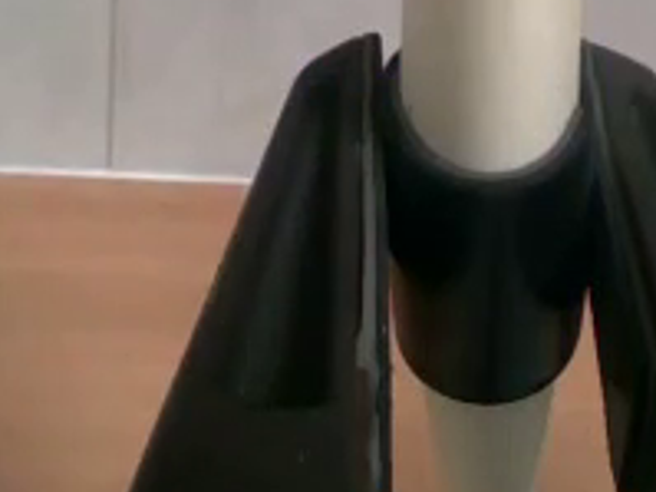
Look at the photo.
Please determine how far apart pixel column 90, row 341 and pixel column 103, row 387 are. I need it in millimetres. 33
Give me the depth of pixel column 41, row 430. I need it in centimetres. 55.2
